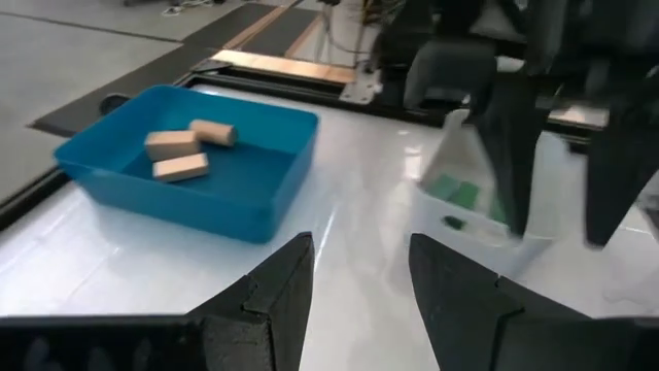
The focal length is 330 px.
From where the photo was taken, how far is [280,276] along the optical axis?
73mm

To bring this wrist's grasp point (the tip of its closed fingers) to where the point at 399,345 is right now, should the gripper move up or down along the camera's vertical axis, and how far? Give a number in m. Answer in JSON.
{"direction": "down", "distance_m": 0.119}

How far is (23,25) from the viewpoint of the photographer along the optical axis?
9.938 feet

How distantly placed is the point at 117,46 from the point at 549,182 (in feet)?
11.147

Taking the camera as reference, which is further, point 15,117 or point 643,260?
point 15,117

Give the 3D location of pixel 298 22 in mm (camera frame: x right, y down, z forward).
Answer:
(-342, -1658, 3308)

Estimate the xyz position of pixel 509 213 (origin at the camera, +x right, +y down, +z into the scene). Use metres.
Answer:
(0.105, 0.015, 0.197)

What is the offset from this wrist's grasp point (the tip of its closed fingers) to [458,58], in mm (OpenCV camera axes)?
(55, -87, 63)

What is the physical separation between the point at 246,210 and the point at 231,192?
105 mm

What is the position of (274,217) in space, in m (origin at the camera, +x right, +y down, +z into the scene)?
(-0.060, 0.030, 0.344)

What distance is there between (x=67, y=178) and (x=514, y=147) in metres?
0.499

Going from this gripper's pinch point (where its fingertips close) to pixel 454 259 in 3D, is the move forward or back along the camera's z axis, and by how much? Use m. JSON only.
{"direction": "back", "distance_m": 0.026}

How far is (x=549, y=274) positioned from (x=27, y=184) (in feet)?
1.992

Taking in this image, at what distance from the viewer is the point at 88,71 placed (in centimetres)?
244.5

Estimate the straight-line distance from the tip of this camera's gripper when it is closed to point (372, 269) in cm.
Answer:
25.0

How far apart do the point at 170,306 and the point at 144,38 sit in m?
3.385

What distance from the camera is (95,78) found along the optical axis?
2369 millimetres

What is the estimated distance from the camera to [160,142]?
431mm

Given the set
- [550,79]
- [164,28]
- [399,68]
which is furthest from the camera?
[164,28]

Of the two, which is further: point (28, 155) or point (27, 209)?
point (28, 155)

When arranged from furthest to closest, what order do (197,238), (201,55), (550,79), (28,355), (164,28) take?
1. (164,28)
2. (201,55)
3. (197,238)
4. (550,79)
5. (28,355)

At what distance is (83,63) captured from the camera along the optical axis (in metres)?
2.542

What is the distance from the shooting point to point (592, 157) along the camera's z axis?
0.206 m

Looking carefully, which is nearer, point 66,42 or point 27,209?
point 27,209

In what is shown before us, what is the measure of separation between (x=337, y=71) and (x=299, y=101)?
13.2cm

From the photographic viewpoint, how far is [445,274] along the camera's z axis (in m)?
0.079

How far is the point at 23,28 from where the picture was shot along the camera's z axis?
2970 mm
